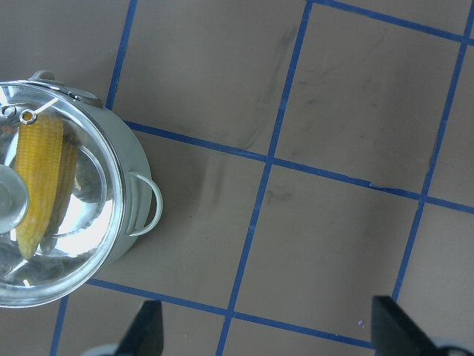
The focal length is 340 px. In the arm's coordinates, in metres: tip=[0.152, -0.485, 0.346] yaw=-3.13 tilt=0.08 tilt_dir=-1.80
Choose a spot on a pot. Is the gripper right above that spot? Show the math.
Pot: at (78, 188)
Spot straight below the gripper: (243, 213)
Offset right in the picture ~ -0.215 m
Offset up in the picture ~ 0.045 m
Picture right, in the arm's axes = (cos(yaw), sin(yaw)) = (cos(-3.13), sin(-3.13)) = (-1.000, -0.012)
Picture up, in the arm's axes = (-sin(yaw), cos(yaw)) = (0.012, -1.000)
Move = offset right * picture right + offset up * picture up = -0.215 * (-1.000, -0.012) + 0.045 * (0.012, -1.000) = (0.216, -0.042) m
Goal = tip + move = (0.152, -0.485) + (0.216, -0.042) = (0.368, -0.527) m
Distance to move = sqrt(0.216**2 + (-0.042)**2) = 0.220 m
Lined up (within 0.02 m)? 0.220 >= 0.02, so no
